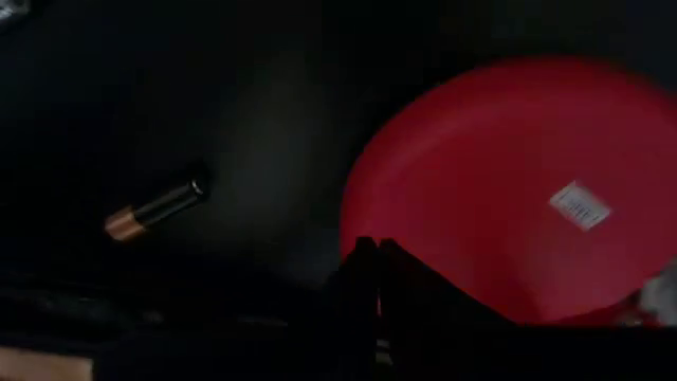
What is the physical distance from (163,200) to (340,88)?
0.10 m

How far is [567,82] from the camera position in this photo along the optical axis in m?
0.12

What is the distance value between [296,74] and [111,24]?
0.217 ft

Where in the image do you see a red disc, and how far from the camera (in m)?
(508, 191), 0.136 m

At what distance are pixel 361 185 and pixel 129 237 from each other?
0.12 m

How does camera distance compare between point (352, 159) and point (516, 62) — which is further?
point (352, 159)

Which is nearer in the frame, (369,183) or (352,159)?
(369,183)

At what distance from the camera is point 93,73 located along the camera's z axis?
12.8cm

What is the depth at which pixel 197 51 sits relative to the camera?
0.13 metres

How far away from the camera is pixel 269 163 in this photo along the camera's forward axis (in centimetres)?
15.5

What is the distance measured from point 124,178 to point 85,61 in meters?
0.05

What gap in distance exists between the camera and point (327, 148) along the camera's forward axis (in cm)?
15.2

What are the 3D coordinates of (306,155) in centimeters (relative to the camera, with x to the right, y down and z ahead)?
(-1.5, -1.7, 15.3)

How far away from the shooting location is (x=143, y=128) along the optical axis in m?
0.14

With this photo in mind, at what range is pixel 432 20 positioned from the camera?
124 millimetres

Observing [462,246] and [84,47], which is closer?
[84,47]

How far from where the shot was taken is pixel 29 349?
0.689ft

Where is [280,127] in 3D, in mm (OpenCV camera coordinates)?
(-25, -28, 145)
